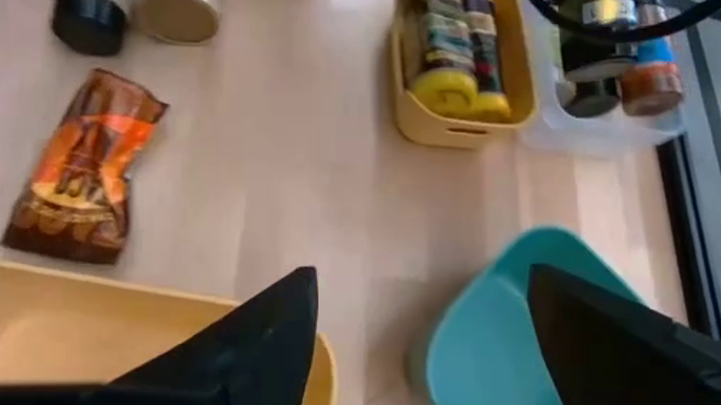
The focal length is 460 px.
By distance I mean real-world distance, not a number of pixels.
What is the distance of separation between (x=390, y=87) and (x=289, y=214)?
0.482 feet

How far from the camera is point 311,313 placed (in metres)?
0.10

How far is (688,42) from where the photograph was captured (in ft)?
6.16

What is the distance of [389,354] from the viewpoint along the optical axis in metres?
0.33

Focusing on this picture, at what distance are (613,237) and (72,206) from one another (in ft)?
1.39

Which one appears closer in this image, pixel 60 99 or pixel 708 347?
pixel 708 347

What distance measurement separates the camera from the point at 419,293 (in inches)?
13.64

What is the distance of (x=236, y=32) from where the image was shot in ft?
1.26

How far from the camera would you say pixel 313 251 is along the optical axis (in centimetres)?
33.8

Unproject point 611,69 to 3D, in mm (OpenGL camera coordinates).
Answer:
(196, 104, -356)

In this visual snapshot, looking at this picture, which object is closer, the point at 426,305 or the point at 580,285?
the point at 580,285

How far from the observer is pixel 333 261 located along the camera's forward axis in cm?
33.9

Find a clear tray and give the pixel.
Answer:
(616, 130)

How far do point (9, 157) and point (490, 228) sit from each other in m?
0.35

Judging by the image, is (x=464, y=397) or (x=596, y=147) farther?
(x=596, y=147)

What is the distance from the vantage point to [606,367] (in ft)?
0.24

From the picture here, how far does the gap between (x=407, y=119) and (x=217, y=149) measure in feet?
0.47

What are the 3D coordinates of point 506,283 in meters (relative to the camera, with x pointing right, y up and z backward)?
(0.115, -0.064, -0.361)
